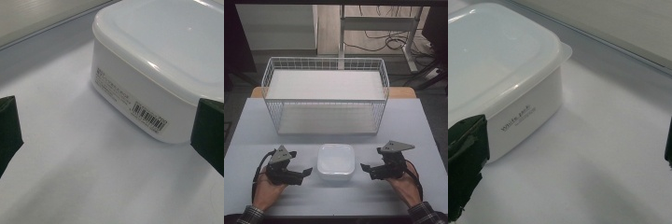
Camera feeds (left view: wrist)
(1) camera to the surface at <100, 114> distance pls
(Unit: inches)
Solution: It's roughly 6.9 in from the lens.
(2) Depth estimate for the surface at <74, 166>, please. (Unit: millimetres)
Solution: About 142 mm.
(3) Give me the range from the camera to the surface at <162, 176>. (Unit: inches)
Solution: The surface at <162, 176> sits about 6.0 in away.
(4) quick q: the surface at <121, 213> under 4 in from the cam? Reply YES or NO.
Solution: NO
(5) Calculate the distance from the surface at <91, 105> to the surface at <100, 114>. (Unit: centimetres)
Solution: 1.2 cm
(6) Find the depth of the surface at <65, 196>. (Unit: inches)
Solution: It's roughly 5.1 in from the lens.
